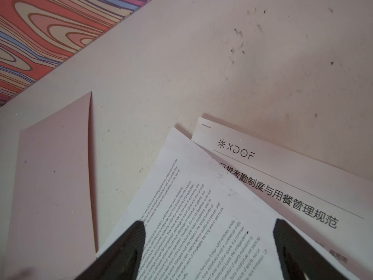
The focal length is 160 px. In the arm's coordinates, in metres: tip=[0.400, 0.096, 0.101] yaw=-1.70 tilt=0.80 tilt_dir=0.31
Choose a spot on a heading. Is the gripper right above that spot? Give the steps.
Heading: pixel (298, 205)
Spot straight below the gripper: (238, 207)
Offset right in the image ≈ 0.058 m
Offset up in the image ≈ 0.004 m
Image right, in the arm's axes = (cos(yaw), sin(yaw)) = (cos(-1.70), sin(-1.70)) = (-0.129, -0.992)
Image up, in the arm's axes = (-sin(yaw), cos(yaw)) = (0.992, -0.129)
Move = offset right · image right + offset up · image up = 0.058 · (-0.129, -0.992) + 0.004 · (0.992, -0.129) = (-0.004, -0.058) m
New position = tip + move = (0.400, 0.096) + (-0.004, -0.058) = (0.396, 0.038) m
Length of the move = √((-0.004)² + (-0.058)²) = 0.058 m
Lined up (within 0.02 m)? 0.058 ≥ 0.02, so no
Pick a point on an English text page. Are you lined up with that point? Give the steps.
English text page: pixel (197, 206)
Spot straight below the gripper: (238, 207)
Offset right in the image ≈ -0.050 m
Offset up in the image ≈ -0.001 m
Image right, in the arm's axes = (cos(yaw), sin(yaw)) = (cos(-1.70), sin(-1.70)) = (-0.129, -0.992)
Image up, in the arm's axes = (-sin(yaw), cos(yaw)) = (0.992, -0.129)
Move = offset right · image right + offset up · image up = -0.050 · (-0.129, -0.992) + (-0.001) · (0.992, -0.129) = (0.005, 0.050) m
New position = tip + move = (0.400, 0.096) + (0.005, 0.050) = (0.405, 0.146) m
Length of the move = √(0.005² + 0.050²) = 0.050 m
Lined up (within 0.02 m)? 0.050 ≥ 0.02, so no
